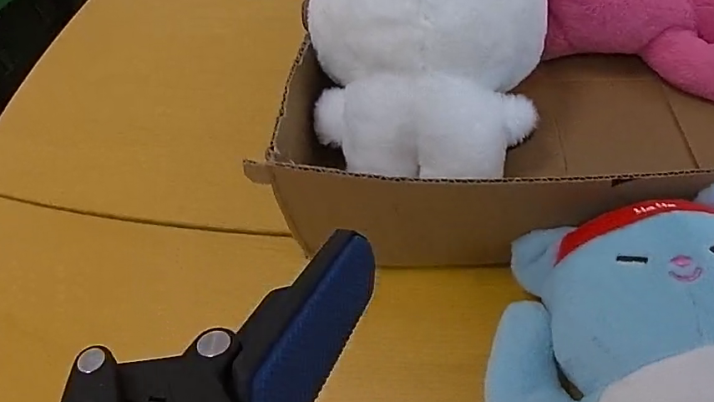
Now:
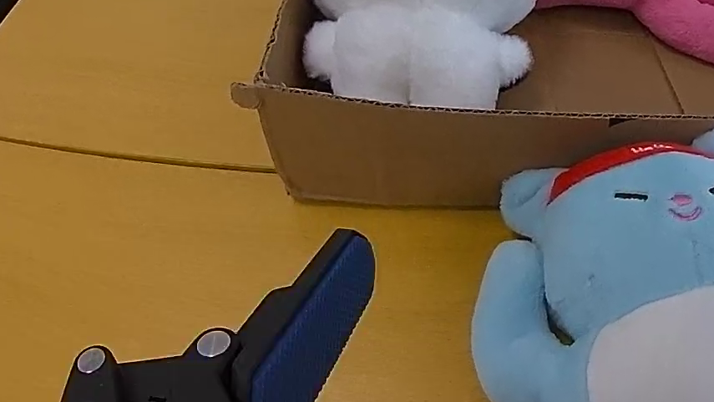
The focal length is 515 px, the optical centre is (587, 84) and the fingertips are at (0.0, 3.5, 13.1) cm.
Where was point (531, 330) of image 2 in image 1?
[542, 386]
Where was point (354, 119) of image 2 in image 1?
[364, 192]
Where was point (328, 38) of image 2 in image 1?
[337, 105]
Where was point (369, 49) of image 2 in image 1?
[377, 117]
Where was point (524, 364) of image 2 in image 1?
out of view
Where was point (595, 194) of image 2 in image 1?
[599, 257]
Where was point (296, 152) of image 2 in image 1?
[310, 220]
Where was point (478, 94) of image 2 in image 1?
[485, 157]
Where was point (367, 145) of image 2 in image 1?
[379, 214]
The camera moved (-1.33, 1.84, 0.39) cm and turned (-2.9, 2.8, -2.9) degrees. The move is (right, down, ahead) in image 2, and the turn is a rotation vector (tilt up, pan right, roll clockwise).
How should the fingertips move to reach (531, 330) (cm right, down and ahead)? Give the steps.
Same point in image 1: (542, 386)
Lens distortion: too large to triangulate
Estimated depth ≈ 20.3 cm
Right of the camera ≈ -2.4 cm
Down from the camera ≈ 10.6 cm
From the fingertips = (right, down, depth) - fingertips = (-2.4, 10.6, 20.3) - (0.0, 3.5, 13.1) = (-2.4, 7.1, 7.2) cm
Is that point where the fingertips would close? no
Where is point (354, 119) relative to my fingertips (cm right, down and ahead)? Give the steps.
Same point in image 1: (364, 192)
Lens distortion: too large to triangulate
Estimated depth ≈ 22.1 cm
Right of the camera ≈ -10.8 cm
Down from the camera ≈ 1.7 cm
From the fingertips = (right, down, depth) - fingertips = (-10.8, 1.7, 22.1) - (0.0, 3.5, 13.1) = (-10.8, -1.8, 9.0) cm
Is that point where the fingertips would close? no
